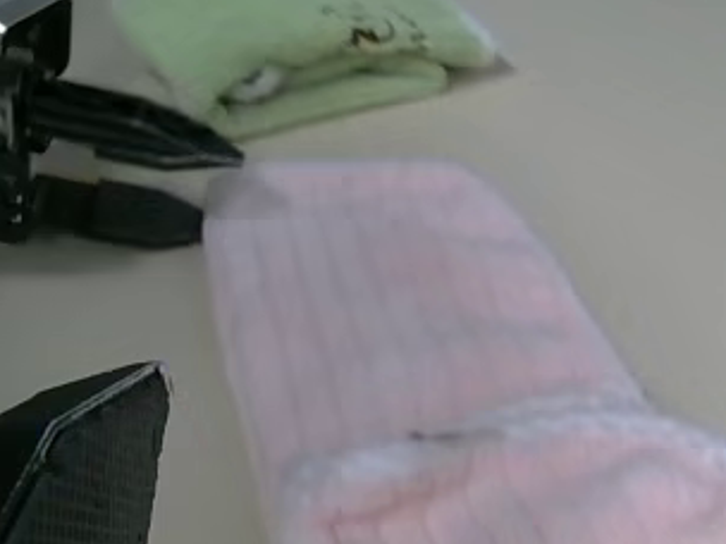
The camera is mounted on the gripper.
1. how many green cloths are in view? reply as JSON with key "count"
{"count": 1}
2. Is it the case that the light green folded towel at <297, 27> lies farther from the camera than the pale pink fluffy terry towel at <452, 526>? Return JSON.
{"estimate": true}
3. If you measured from the camera, would pixel <614, 390> or pixel <603, 504> be closer? Return JSON.
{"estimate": "pixel <603, 504>"}
4. Let me know whether pixel <571, 287> is farther from the camera than 0.62 metres. Return JSON.
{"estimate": false}
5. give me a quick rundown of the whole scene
A pink cloth with stripes or ribbing lies on a plain light surface, with a folded green cloth behind it. Black gripper parts come in from the left, with one pair of fingertips at the pink cloth's far left corner.
6. What's the depth to pixel <388, 464>, in meters? Return JSON.
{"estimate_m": 0.270}
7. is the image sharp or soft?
It's soft and blurry, with little fine detail in the fabric.
